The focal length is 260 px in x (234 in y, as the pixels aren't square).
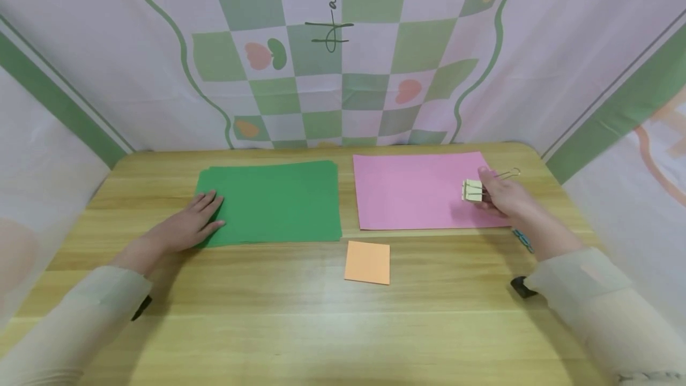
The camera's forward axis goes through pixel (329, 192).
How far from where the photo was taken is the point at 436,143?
629 millimetres

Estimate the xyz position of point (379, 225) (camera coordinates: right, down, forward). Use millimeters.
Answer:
(96, 70, 495)

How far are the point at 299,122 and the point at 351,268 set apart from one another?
35.3cm

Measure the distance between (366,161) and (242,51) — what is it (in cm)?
33.3

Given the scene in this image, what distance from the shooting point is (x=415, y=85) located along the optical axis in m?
0.476

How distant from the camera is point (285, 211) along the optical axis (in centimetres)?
51.6

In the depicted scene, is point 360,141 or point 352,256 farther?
point 360,141

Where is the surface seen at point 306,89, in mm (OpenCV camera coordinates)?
(-45, -216, 483)

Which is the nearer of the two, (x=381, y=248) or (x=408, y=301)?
(x=408, y=301)

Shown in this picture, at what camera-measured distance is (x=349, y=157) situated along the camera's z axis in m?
0.602

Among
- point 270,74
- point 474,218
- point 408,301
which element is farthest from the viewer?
point 474,218

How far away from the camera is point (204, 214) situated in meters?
0.480

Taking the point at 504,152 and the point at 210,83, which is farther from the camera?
the point at 504,152

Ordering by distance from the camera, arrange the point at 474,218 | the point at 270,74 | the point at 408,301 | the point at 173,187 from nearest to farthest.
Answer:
the point at 408,301, the point at 270,74, the point at 474,218, the point at 173,187

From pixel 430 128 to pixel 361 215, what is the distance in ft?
0.937

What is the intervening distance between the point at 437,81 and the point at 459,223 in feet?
0.989

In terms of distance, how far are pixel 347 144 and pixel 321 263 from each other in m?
0.330

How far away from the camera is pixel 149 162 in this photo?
2.011 ft

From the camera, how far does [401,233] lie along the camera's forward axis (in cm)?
47.6

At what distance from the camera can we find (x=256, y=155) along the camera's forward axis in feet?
2.058

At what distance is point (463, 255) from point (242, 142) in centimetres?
54.3

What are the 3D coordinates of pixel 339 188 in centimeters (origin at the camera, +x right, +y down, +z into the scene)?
(2.1, -1.0, 55.0)

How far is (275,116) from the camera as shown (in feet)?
1.783
